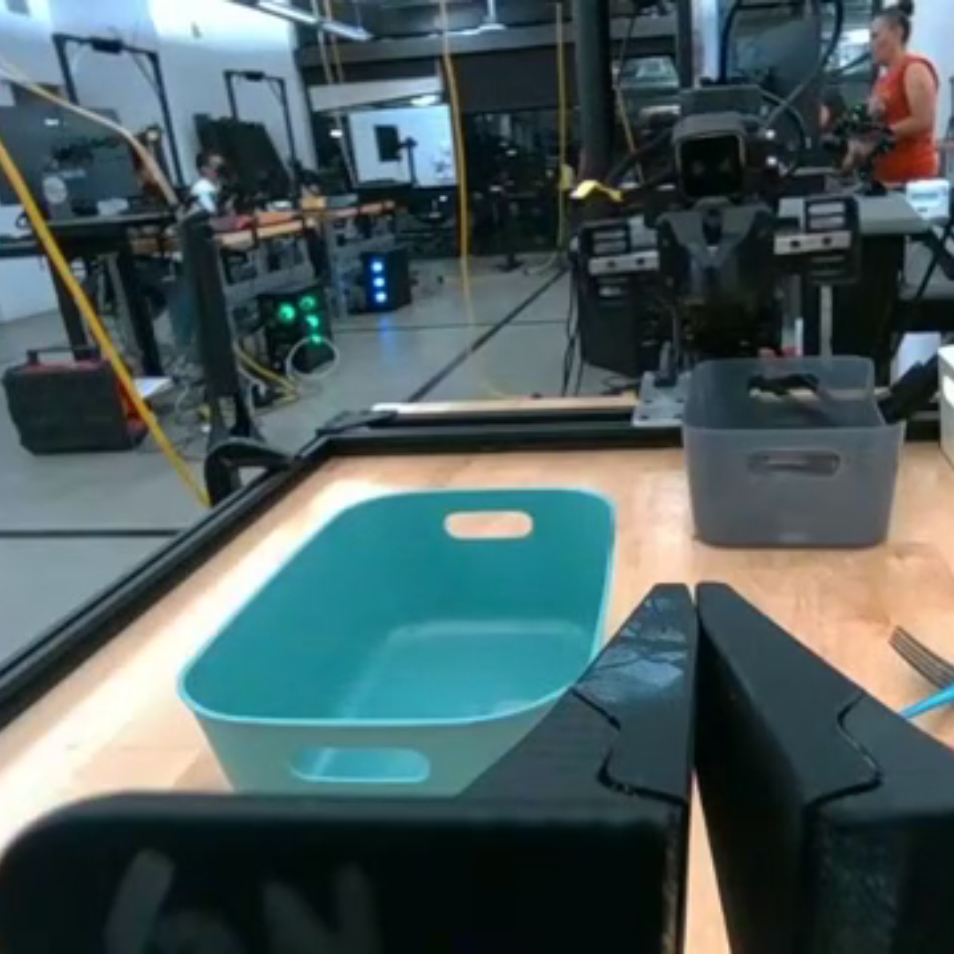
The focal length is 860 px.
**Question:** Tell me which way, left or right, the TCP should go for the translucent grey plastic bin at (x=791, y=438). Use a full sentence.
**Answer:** The lateral correction needed for the translucent grey plastic bin is to the right.

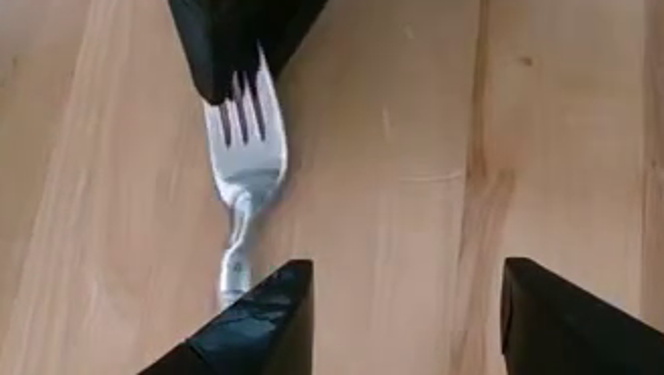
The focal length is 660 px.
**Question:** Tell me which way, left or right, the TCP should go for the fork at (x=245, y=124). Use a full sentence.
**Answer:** The lateral correction needed for the fork at (x=245, y=124) is to the left.

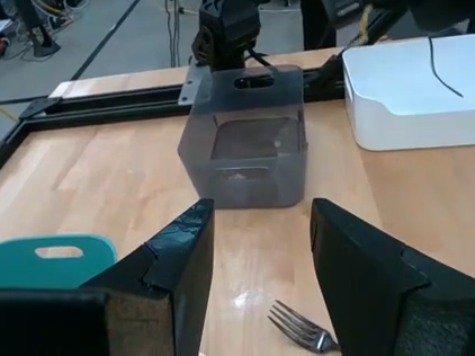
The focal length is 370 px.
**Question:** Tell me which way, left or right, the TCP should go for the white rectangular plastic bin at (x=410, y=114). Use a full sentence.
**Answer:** The lateral correction needed for the white rectangular plastic bin at (x=410, y=114) is to the right.

